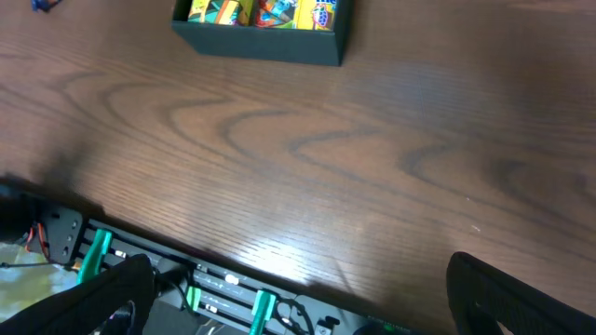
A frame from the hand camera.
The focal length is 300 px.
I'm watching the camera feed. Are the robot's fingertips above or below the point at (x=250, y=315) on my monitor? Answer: above
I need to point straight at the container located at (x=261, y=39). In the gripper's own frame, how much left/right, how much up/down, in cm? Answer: left by 4.2 centimetres and up by 6.0 centimetres
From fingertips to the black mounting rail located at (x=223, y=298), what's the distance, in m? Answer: 0.301 metres
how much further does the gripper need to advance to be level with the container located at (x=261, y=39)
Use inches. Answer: 12.2 inches
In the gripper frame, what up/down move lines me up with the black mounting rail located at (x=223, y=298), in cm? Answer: down by 21.9 centimetres
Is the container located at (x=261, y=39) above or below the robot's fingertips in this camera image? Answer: above
